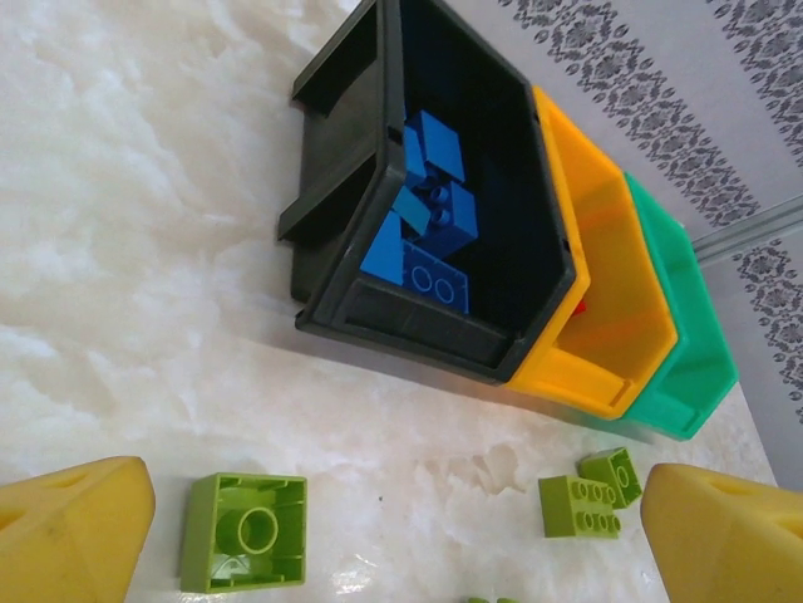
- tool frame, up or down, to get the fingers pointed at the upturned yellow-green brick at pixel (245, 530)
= down
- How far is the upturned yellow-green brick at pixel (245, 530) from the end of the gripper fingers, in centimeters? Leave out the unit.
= 8.5
